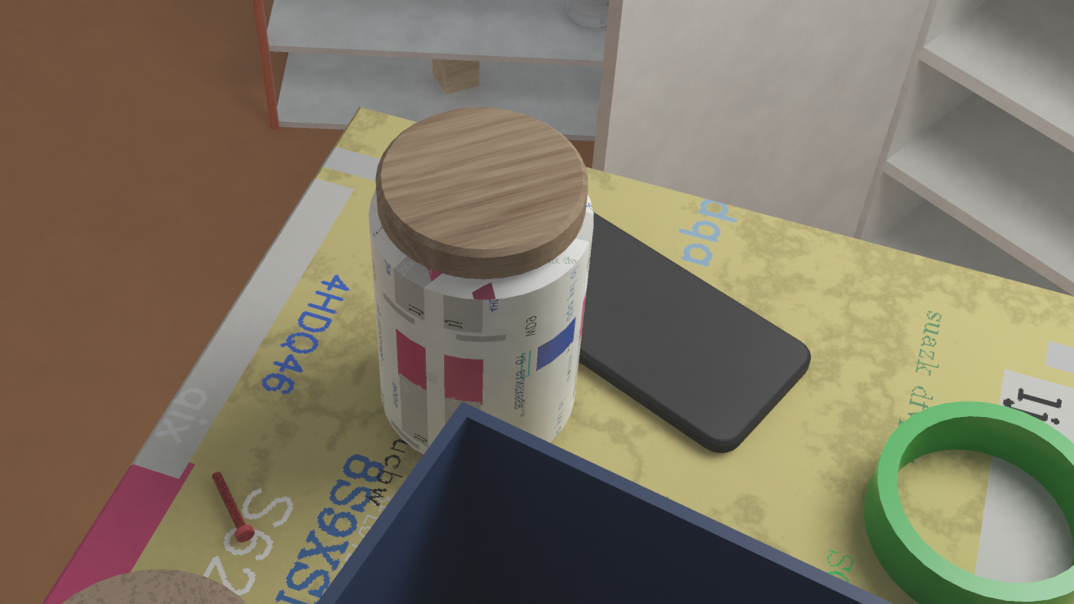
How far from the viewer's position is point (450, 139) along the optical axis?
1.633 feet

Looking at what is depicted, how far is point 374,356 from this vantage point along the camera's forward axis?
0.598m

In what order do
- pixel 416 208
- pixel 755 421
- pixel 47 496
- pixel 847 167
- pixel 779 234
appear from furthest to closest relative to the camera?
pixel 47 496, pixel 847 167, pixel 779 234, pixel 755 421, pixel 416 208

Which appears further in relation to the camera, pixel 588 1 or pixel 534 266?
pixel 588 1

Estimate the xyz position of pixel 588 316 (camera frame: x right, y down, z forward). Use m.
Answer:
(0.023, 0.006, 0.607)

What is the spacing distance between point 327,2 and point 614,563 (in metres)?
1.609

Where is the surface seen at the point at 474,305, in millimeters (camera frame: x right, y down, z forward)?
(-22, 1, 478)

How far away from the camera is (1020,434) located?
56.2 cm

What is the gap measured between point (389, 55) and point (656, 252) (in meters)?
1.318

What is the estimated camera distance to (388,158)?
1.609ft

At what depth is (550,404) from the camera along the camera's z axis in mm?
543

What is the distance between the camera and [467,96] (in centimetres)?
203.7

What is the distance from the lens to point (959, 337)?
0.619 metres

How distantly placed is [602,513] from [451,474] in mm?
50

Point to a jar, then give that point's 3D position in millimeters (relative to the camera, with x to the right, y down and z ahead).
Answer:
(479, 271), at (-19, -10, 470)

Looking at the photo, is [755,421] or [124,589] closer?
[124,589]

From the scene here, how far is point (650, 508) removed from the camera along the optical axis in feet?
1.368

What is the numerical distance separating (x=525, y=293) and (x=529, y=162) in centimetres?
4.9
